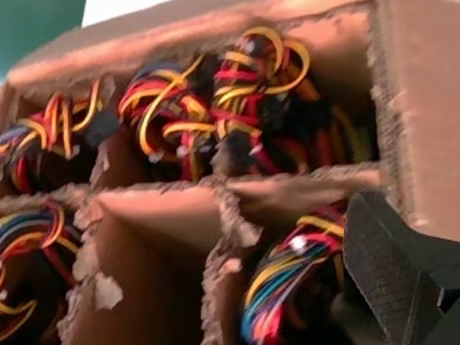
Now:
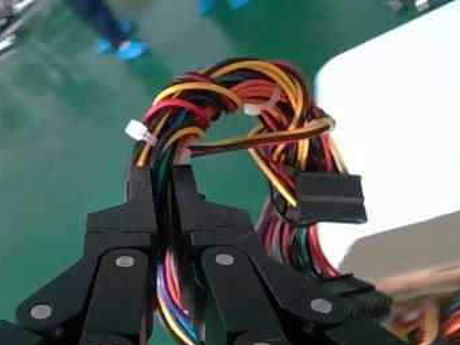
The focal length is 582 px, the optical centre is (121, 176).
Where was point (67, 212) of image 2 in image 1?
out of view
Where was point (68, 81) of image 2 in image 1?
out of view
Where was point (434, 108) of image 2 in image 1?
out of view
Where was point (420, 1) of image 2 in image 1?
out of view
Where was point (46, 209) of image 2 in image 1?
out of view
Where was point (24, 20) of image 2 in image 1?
out of view
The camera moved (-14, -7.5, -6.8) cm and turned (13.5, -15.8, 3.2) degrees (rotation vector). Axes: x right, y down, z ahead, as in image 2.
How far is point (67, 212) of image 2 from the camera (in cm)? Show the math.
In image 1: out of view, so can't triangulate
Depth by eye ≈ 289.7 cm
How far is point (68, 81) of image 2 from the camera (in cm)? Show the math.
In image 1: out of view, so can't triangulate
Depth by eye ≈ 400.8 cm
